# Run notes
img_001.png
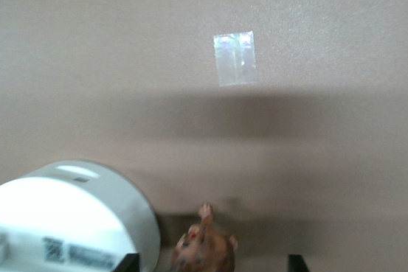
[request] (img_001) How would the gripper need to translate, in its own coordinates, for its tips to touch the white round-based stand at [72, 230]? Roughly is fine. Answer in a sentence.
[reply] To touch the white round-based stand at [72, 230], the robot must shift its gripper 10 cm to the left, 1 cm up and 2 cm forward.
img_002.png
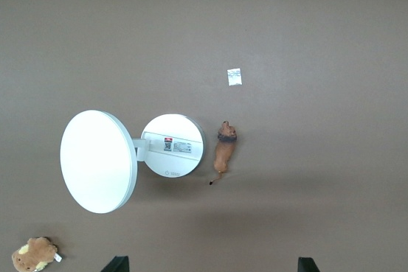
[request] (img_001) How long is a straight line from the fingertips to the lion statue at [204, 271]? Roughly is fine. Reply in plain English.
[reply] Straight-line range from the fingertips to the lion statue at [204, 271]: 2 cm.
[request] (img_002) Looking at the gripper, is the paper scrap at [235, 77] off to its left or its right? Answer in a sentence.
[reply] To bring the tool in line with the paper scrap at [235, 77], nudge it right.
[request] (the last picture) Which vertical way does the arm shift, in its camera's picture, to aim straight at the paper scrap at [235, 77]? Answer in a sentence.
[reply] In the camera picture, the jaws need to travel toward the paper scrap at [235, 77] by going up.
